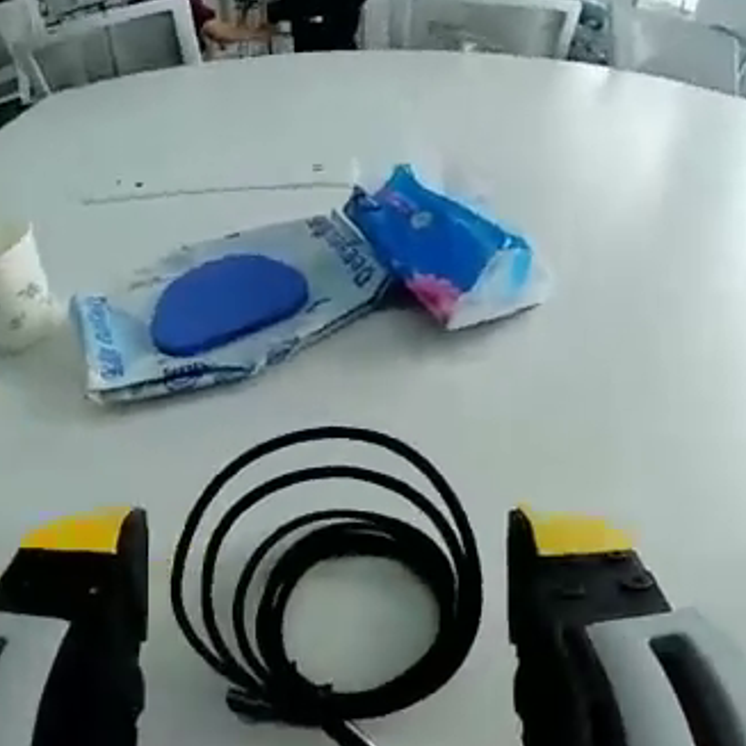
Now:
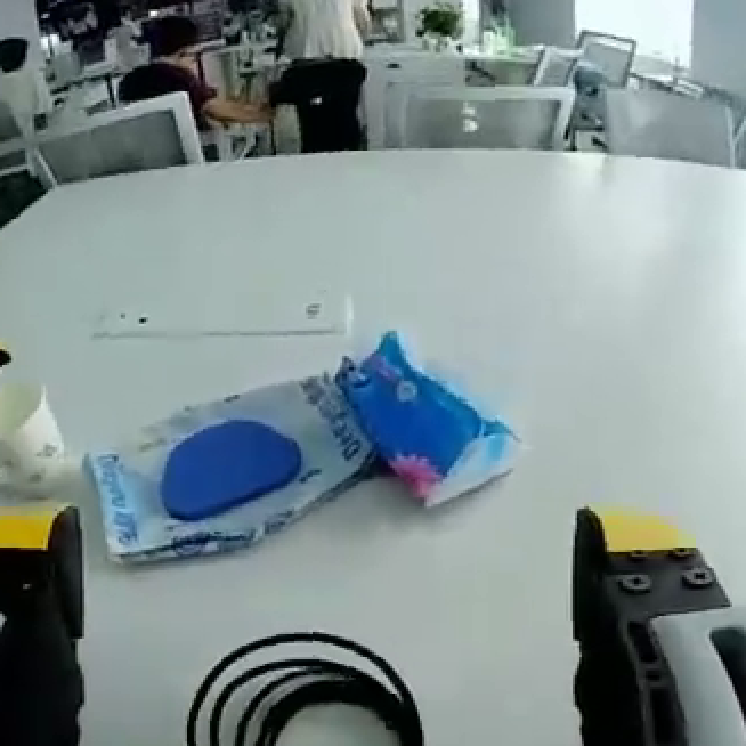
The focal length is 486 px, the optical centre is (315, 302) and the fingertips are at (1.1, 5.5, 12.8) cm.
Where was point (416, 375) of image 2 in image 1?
[432, 199]
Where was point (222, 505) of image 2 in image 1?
[219, 338]
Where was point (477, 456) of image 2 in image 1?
[502, 272]
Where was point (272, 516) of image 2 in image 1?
[276, 345]
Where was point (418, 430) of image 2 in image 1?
[436, 250]
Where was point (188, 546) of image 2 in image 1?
[180, 379]
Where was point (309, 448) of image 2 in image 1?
[316, 278]
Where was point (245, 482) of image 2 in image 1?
[245, 314]
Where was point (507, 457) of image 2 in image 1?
[534, 283]
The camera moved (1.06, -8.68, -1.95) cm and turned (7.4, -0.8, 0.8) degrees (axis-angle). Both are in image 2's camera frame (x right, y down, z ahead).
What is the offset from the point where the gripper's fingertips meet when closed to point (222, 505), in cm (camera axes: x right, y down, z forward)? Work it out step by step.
In image 1: (219, 338)
Lens distortion: too large to triangulate
Depth ≈ 33.5 cm
Right of the camera ≈ -7.0 cm
Down from the camera ≈ 15.1 cm
From the fingertips = (right, down, depth) − fingertips = (-7.0, 15.1, 33.5) − (1.1, 5.5, 12.8) = (-8.1, 9.6, 20.7) cm
Would the fingertips close on that exact spot? no
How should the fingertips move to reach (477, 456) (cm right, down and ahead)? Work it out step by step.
In image 1: (502, 272)
Lens distortion: too large to triangulate
Depth ≈ 31.1 cm
Right of the camera ≈ 11.2 cm
Down from the camera ≈ 10.6 cm
From the fingertips = (right, down, depth) − fingertips = (11.2, 10.6, 31.1) − (1.1, 5.5, 12.8) = (10.1, 5.1, 18.3) cm
Would the fingertips close on that exact spot? no
